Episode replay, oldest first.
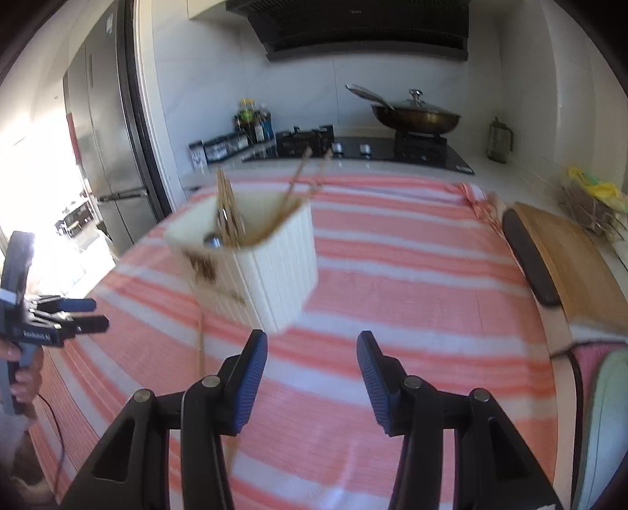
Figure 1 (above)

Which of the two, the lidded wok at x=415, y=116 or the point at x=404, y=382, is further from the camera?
The lidded wok at x=415, y=116, by depth.
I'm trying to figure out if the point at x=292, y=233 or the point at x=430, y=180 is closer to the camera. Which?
The point at x=292, y=233, by the look of it.
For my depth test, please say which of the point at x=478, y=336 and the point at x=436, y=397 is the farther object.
The more distant is the point at x=478, y=336.
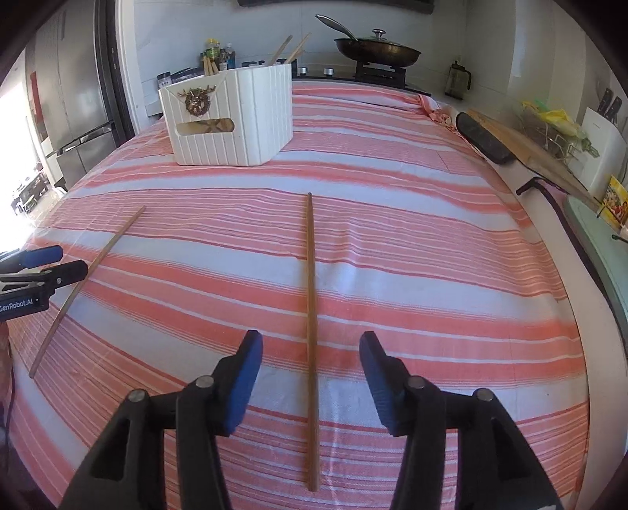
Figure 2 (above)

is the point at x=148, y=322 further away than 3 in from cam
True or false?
true
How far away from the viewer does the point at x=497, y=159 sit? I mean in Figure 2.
Maybe 10.6 in.
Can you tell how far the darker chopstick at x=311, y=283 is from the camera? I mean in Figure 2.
Maybe 6.5 in.
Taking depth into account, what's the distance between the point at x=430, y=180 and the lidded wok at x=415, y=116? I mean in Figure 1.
~9.9 in
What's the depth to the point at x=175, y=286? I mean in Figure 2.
The camera is 6.3 in from the point at x=175, y=286.
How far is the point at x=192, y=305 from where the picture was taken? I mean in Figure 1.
13.1 in from the camera.
